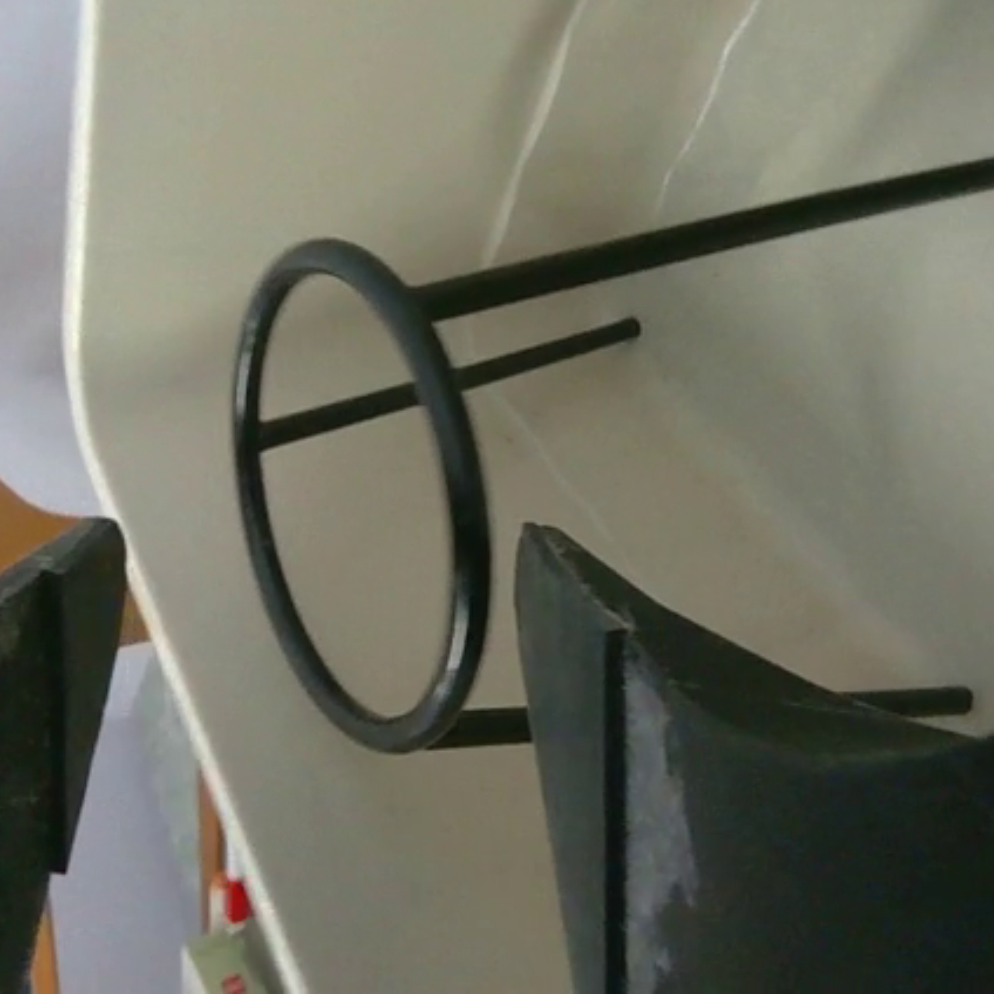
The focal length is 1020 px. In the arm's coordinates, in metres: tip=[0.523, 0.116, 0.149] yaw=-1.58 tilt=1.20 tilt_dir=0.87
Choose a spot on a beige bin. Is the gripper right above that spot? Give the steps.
Beige bin: at (870, 479)
Going straight down, the gripper lands at: (923, 446)
Error right in the picture ≈ -0.011 m
Error up in the picture ≈ -0.010 m
Picture right, in the arm's axes = (cos(yaw), sin(yaw)) = (cos(-1.58), sin(-1.58)) = (-0.009, -1.000)
Picture up, in the arm's axes = (-sin(yaw), cos(yaw)) = (1.000, -0.009)
Move = error right × picture right + error up × picture up = -0.011 × (-0.009, -1.000) + (-0.010) × (1.000, -0.009) = (-0.010, 0.011) m
Target = tip + move = (0.523, 0.116) + (-0.010, 0.011) = (0.513, 0.127) m
Length of the move = √((-0.010)² + 0.011²) = 0.015 m
Lined up (within 0.02 m)? 0.015 < 0.02, so yes
